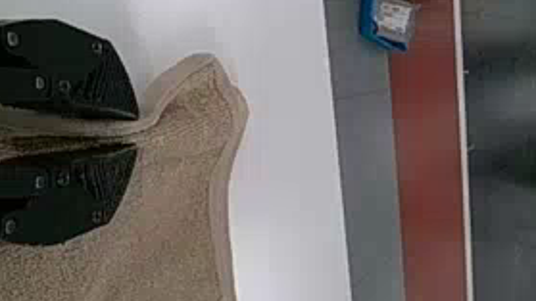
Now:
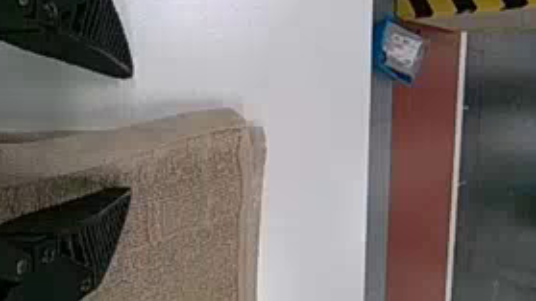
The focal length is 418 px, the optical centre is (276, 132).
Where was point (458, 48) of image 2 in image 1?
[451, 12]
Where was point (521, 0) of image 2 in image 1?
out of view
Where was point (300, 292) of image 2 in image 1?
[275, 210]
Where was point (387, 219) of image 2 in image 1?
[397, 189]
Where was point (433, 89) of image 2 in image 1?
[430, 56]
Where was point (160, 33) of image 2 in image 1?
out of view
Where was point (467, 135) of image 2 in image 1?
[471, 99]
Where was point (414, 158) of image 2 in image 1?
[418, 126]
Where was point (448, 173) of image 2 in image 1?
[455, 139]
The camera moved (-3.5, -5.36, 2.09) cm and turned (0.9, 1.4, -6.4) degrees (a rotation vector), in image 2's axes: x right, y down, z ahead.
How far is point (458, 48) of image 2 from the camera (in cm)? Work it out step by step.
Match in image 1: (451, 12)
Lens distortion: small
Without the rotation = (451, 12) rotated by (-0.9, -1.4, 6.4) degrees = (450, 40)
Parallax in x = 450 − 458 = -8 px, too small to triangulate
Depth ≈ 262.9 cm
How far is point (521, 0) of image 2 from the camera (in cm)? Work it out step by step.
Match in image 1: out of view, so can't triangulate
Depth ≈ 162.5 cm
